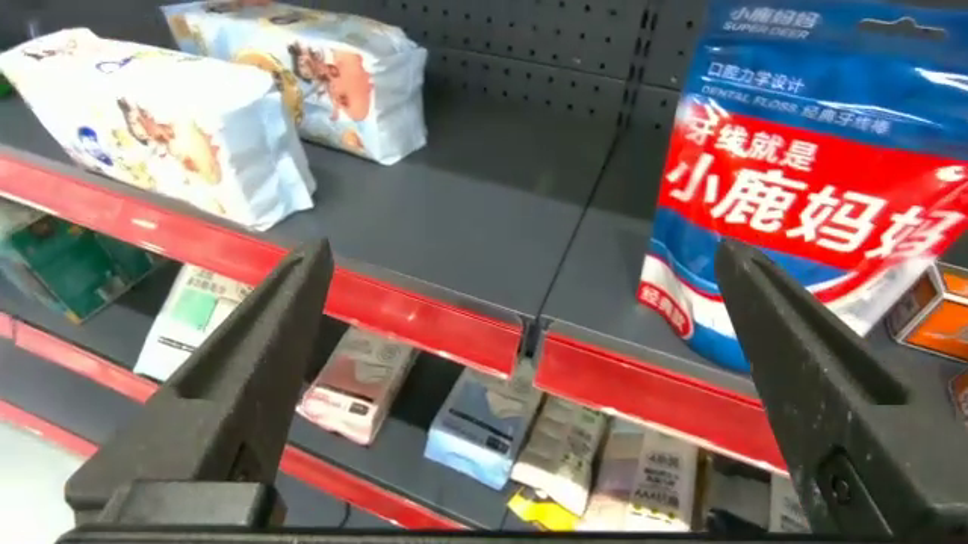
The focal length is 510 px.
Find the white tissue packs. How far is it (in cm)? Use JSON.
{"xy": [167, 129], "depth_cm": 33.8}
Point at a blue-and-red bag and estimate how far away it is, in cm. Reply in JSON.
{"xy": [819, 180], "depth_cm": 24.9}
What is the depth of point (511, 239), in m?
0.391
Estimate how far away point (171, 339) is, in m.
0.766
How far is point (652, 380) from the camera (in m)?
0.300
